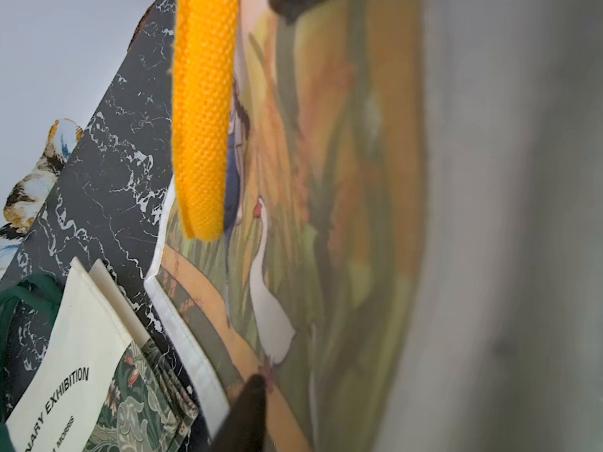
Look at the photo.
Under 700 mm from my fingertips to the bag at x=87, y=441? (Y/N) Y
